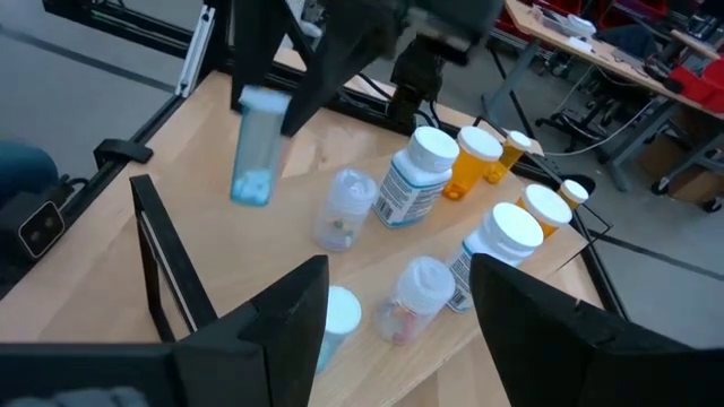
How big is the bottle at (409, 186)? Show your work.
Actual span ≈ 9.0 cm
Edge pixels: (385, 225), (443, 133)
Apparent span = √((443 - 385)² + (225 - 133)²) = 109 px
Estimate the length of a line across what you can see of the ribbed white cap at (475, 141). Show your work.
Actual span ≈ 4.6 cm
Edge pixels: (458, 133), (502, 154)
Apparent span = √((502 - 458)² + (154 - 133)²) = 49 px
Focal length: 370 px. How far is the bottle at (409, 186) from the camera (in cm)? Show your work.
Depth = focal length · actual span / apparent span = 370 · 9.0 / 109 = 30.6 cm
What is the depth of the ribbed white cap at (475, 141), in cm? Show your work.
Depth = focal length · actual span / apparent span = 370 · 4.6 / 49 = 34.7 cm
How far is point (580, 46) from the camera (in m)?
2.31
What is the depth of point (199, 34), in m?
0.57
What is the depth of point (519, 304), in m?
0.08
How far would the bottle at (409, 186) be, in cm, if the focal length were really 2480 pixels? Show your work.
Depth = focal length · actual span / apparent span = 2480 · 9.0 / 109 = 204.8 cm
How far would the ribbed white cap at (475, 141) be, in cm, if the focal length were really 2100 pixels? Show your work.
Depth = focal length · actual span / apparent span = 2100 · 4.6 / 49 = 197.1 cm
